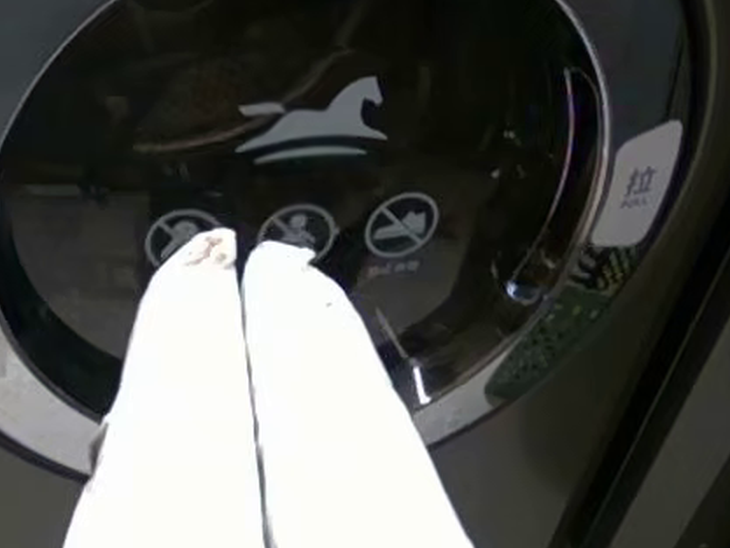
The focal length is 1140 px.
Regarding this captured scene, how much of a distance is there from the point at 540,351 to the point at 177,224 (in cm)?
32.0

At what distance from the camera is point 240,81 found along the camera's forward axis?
2.287ft

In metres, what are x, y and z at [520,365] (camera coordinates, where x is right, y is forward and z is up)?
(0.115, 0.927, -0.072)

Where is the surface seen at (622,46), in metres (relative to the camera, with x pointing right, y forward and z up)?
(0.150, 0.756, 0.137)

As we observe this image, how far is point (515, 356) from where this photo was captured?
2.997 ft

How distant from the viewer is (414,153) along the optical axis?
0.773m

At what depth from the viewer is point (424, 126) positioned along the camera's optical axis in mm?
761

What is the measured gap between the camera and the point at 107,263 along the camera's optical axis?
0.759m

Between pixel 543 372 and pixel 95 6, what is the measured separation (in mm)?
481

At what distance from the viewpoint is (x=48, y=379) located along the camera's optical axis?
31.03 inches

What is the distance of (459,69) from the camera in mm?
739

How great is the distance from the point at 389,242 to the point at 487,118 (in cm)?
10.6

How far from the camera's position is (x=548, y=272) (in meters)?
0.875

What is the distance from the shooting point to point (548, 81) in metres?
0.764

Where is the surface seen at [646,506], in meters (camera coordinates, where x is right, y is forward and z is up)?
(0.257, 1.138, -0.221)

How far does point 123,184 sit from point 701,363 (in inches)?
21.23
